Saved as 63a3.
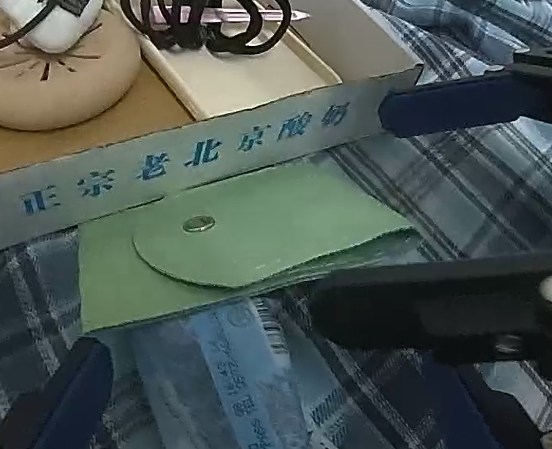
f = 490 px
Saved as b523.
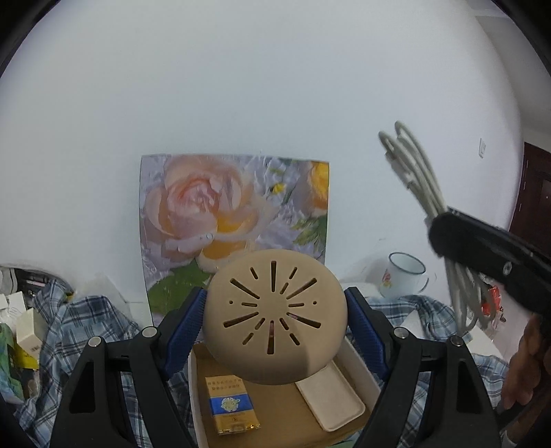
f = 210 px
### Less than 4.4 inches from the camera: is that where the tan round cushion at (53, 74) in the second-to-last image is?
no

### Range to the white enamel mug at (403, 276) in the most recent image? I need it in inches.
16.6

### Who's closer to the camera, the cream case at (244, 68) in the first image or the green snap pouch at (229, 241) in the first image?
green snap pouch

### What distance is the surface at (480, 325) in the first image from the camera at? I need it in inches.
3.0

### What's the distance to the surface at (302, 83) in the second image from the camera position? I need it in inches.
12.1

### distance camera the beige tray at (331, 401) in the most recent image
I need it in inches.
8.9

